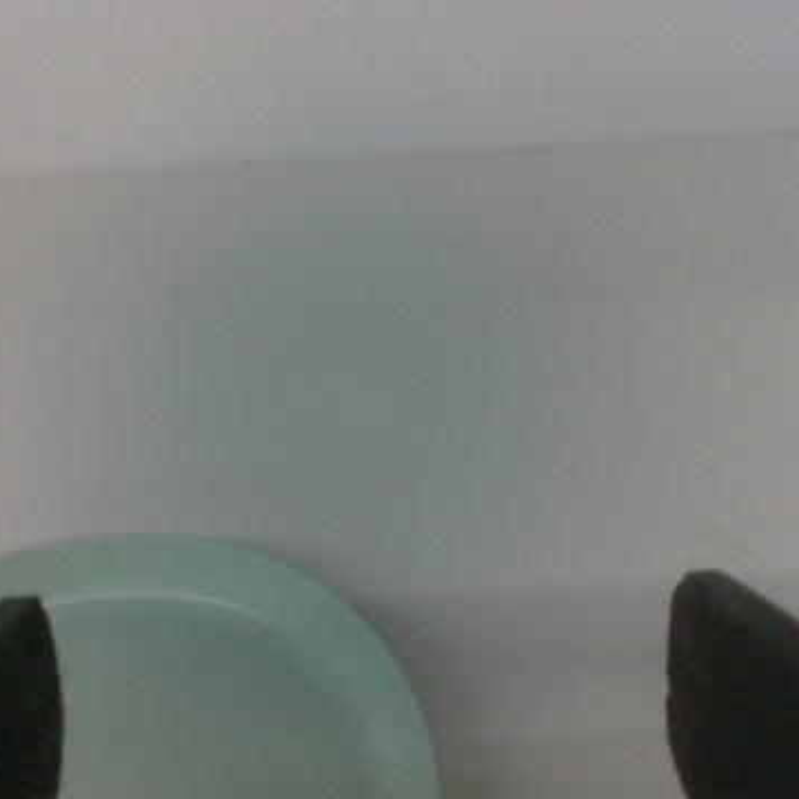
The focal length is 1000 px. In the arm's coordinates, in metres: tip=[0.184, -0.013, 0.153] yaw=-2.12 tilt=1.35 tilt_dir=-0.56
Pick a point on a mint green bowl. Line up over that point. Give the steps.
Mint green bowl: pixel (205, 664)
Spot straight below the gripper: below the image
Offset right in the image ≈ -0.042 m
Offset up in the image ≈ 0.120 m
Image right, in the arm's axes = (cos(yaw), sin(yaw)) = (cos(-2.12), sin(-2.12)) = (-0.522, -0.853)
Image up, in the arm's axes = (-sin(yaw), cos(yaw)) = (0.853, -0.522)
Move = offset right × image right + offset up × image up = -0.042 × (-0.522, -0.853) + 0.120 × (0.853, -0.522) = (0.124, -0.027) m
Goal = tip + move = (0.184, -0.013) + (0.124, -0.027) = (0.308, -0.040) m
Length of the move = √(0.124² + (-0.027)²) = 0.127 m
Lined up before the move (within 0.02 m)? 0.127 ≥ 0.02, so no
